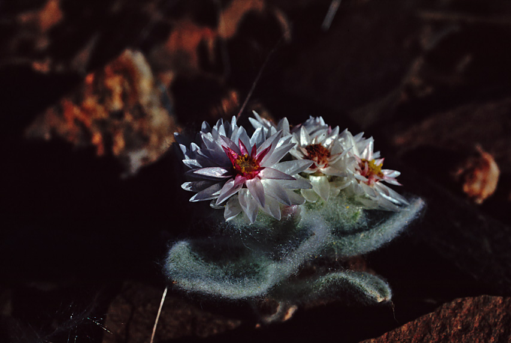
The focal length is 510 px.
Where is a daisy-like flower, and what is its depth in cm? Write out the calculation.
Location: (243, 171)
Edge pixels: (183, 153), (309, 187)
Size in the image = √((309 − 183)² + (187 − 153)²) = 131 px
Physical size ≈ 2.6 cm
Distance from the camera = focal length × physical size ÷ size in the image = 510 × 2.6 ÷ 131 = 10.1 cm
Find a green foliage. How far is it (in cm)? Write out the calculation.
Location: (287, 252)
Edge pixels: (166, 274), (420, 211)
Size in the image = √((420 − 166)² + (274 − 211)²) = 262 px
Physical size ≈ 5.5 cm
Distance from the camera = focal length × physical size ÷ size in the image = 510 × 5.5 ÷ 262 = 10.7 cm
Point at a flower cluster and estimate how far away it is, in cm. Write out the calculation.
Location: (284, 168)
Edge pixels: (183, 161), (399, 173)
Size in the image = √((399 − 183)² + (173 − 161)²) = 216 px
Physical size ≈ 4.3 cm
Distance from the camera = focal length × physical size ÷ size in the image = 510 × 4.3 ÷ 216 = 10.2 cm
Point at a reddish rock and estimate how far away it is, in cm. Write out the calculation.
Location: (113, 114)
Edge pixels: (27, 129), (167, 111)
Size in the image = √((167 − 27)² + (129 − 111)²) = 141 px
Physical size ≈ 4.3 cm
Distance from the camera = focal length × physical size ÷ size in the image = 510 × 4.3 ÷ 141 = 15.6 cm
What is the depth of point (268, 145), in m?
0.101
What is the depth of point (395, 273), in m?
0.123
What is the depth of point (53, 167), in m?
0.152
